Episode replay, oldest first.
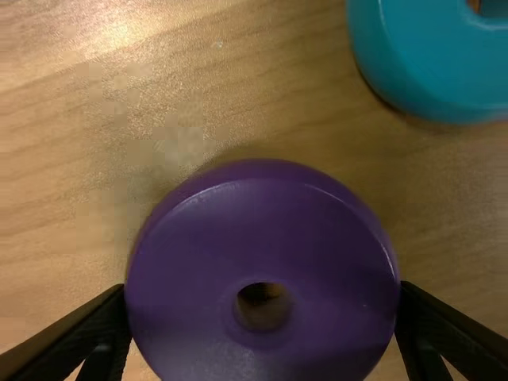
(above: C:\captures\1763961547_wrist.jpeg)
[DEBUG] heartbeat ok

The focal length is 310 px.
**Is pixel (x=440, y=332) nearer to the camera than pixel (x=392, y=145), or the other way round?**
pixel (x=440, y=332)

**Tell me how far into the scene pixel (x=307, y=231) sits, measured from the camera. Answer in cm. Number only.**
7.5

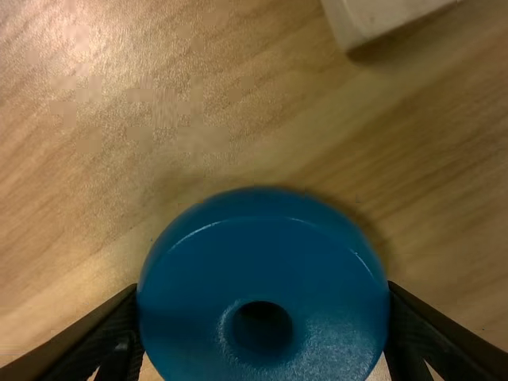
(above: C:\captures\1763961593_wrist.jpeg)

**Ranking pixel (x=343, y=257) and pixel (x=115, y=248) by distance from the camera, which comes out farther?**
pixel (x=115, y=248)

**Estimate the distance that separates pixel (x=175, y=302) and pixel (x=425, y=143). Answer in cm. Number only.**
7.6

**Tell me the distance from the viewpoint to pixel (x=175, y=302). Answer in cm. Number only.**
7.5

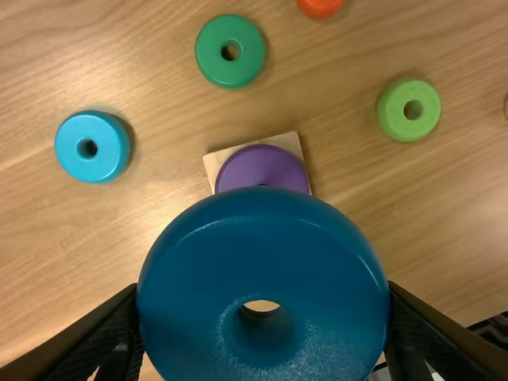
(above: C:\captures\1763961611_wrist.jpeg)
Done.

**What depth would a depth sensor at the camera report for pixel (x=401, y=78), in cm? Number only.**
27.6

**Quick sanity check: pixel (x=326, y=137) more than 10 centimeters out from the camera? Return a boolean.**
true

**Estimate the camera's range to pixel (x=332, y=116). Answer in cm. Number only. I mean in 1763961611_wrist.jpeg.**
28.1

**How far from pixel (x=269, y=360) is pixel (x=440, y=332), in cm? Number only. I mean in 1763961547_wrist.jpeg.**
4.3

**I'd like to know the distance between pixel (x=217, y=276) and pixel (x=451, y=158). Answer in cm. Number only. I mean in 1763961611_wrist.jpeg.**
29.5

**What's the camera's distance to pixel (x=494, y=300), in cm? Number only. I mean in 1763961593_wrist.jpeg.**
9.5

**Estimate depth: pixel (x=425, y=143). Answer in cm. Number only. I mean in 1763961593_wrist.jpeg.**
8.3

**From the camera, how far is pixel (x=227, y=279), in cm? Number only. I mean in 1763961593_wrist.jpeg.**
7.3

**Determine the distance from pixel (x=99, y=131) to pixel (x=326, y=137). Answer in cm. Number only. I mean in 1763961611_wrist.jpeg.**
19.7

